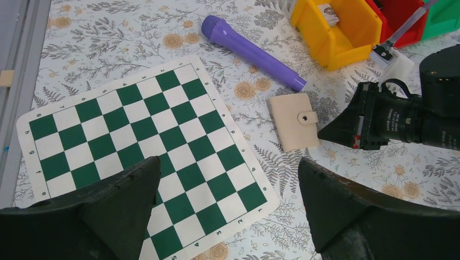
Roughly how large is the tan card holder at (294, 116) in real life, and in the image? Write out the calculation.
Real span ≈ 10.2 cm
Edge pixels: (289, 95), (302, 148)
Span in the image = √((302 − 289)² + (148 − 95)²) = 55 px
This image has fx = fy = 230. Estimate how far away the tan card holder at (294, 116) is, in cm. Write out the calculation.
Distance = focal length × real span ÷ span in the image = 230 × 10.2 ÷ 55 = 42.7 cm
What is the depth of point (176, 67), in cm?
45.1
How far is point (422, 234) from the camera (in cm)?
5.2
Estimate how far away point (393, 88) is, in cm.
34.4
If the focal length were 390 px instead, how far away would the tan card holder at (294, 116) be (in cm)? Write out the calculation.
Distance = focal length × real span ÷ span in the image = 390 × 10.2 ÷ 55 = 72.3 cm
